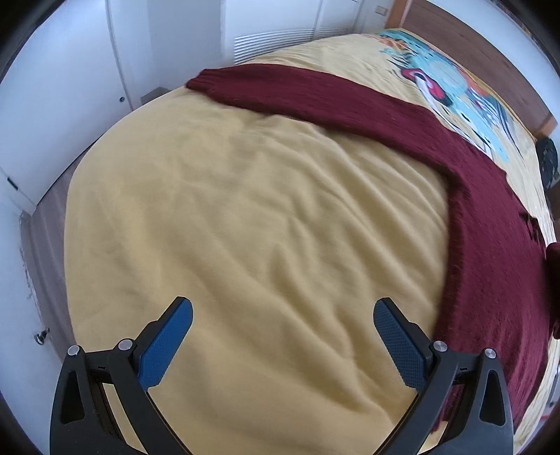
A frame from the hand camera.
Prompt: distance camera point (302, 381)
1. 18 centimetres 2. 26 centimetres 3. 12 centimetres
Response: 3

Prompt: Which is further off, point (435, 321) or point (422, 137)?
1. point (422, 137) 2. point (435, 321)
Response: 1

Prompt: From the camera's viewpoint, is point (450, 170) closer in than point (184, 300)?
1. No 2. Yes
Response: 1

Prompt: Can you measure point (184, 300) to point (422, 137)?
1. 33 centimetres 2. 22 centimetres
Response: 1

